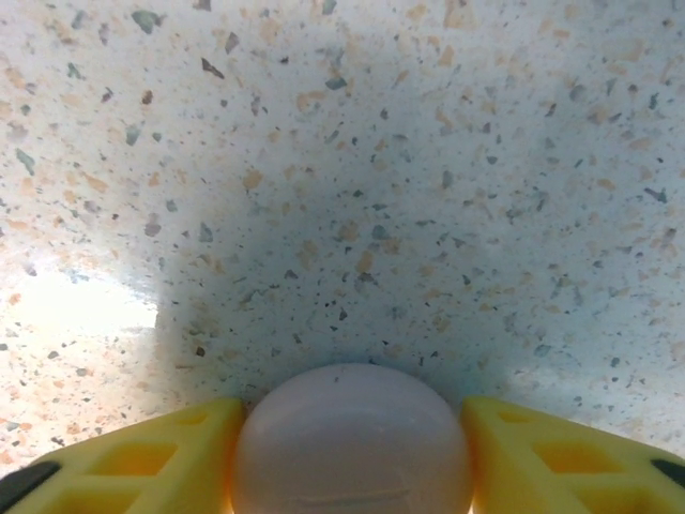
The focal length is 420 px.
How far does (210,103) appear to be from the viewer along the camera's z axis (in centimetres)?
7.1

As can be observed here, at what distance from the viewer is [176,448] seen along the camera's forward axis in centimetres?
6.9

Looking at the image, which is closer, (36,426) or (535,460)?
(535,460)

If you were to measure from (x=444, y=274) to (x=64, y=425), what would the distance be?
0.289ft

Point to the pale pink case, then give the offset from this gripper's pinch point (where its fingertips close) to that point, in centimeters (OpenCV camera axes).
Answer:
(353, 462), offset (0.0, 0.0, -2.0)

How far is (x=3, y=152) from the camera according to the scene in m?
0.072

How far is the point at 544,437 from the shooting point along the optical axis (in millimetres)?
70

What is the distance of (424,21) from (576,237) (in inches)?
1.96

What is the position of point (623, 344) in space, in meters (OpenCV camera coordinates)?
(0.062, 0.018, 0.091)

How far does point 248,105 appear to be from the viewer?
7.1 cm

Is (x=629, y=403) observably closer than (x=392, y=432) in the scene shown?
No

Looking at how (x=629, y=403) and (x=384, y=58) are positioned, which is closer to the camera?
(x=384, y=58)

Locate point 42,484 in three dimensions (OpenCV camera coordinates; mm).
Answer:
(-42, 31, 58)

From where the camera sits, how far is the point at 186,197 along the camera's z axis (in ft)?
0.249

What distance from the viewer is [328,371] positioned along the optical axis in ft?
0.265

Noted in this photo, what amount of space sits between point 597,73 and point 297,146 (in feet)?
0.178

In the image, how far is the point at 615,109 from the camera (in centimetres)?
7.5

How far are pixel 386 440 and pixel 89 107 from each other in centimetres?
7.6
